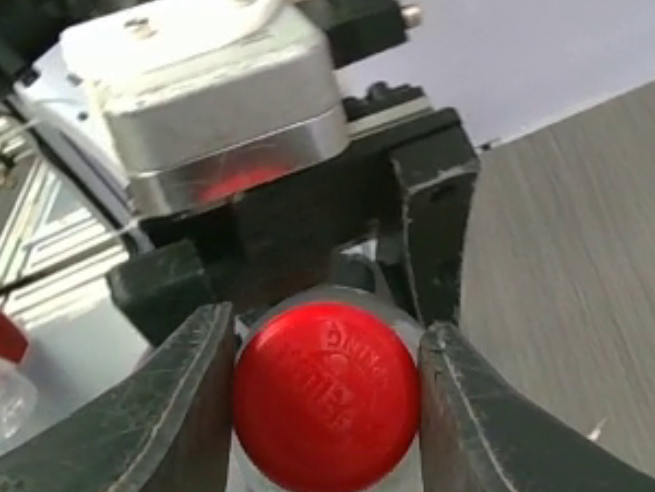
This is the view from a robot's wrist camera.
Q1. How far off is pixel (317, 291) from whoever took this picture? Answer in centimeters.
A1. 23.8

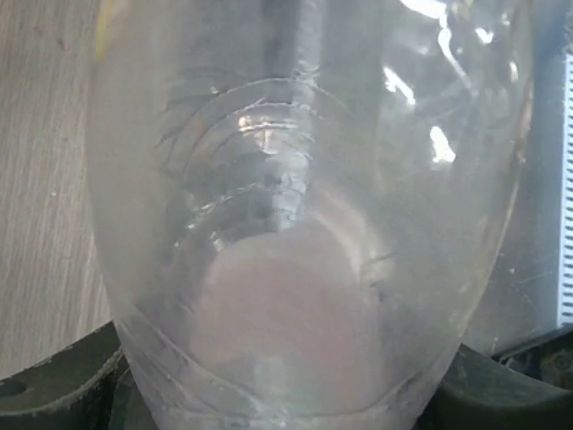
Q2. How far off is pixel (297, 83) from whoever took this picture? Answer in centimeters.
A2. 6.9

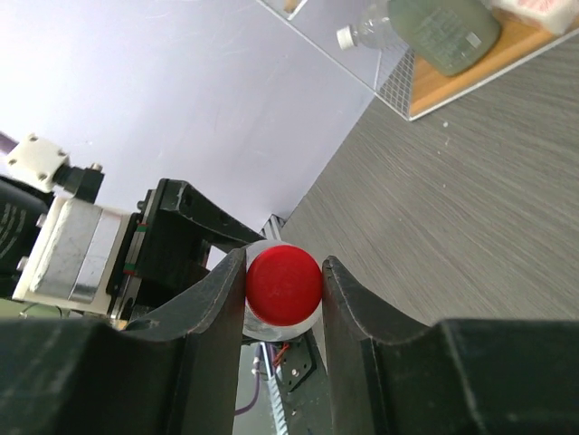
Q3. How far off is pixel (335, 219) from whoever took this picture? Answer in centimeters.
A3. 61.1

